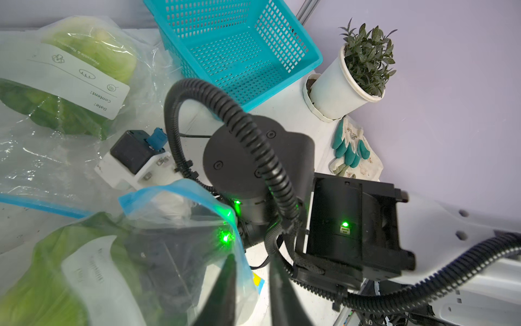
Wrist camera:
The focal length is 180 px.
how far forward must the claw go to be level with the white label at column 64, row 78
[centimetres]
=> 17.5
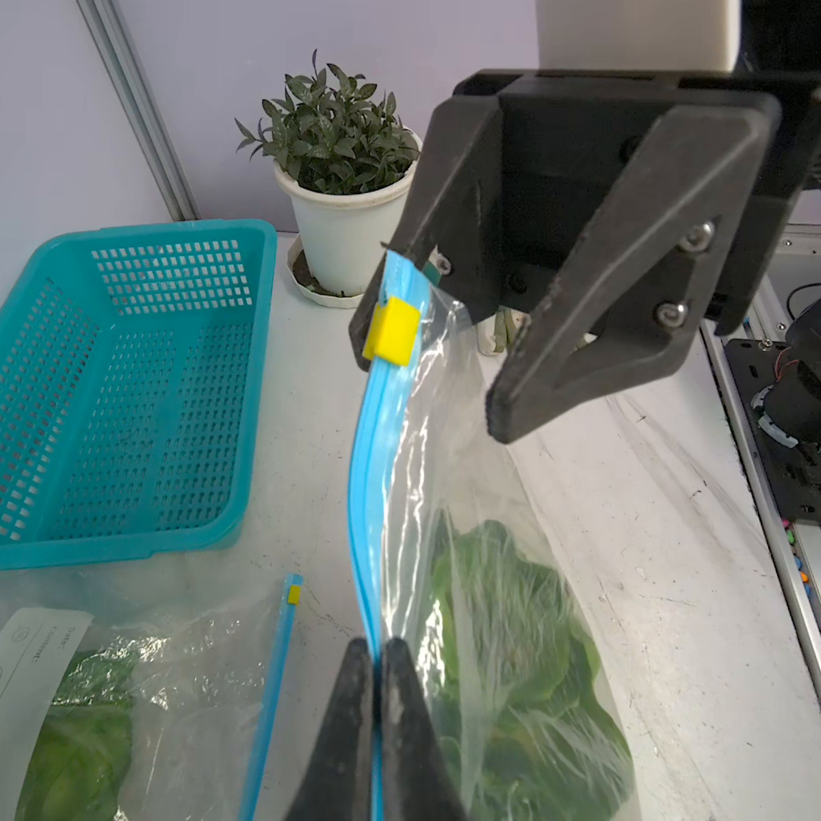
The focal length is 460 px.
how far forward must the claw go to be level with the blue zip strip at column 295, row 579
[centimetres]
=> 22.4
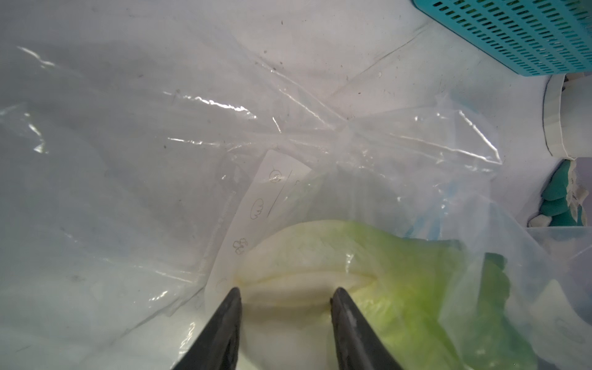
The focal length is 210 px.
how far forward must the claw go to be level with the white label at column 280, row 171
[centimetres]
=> 7.8
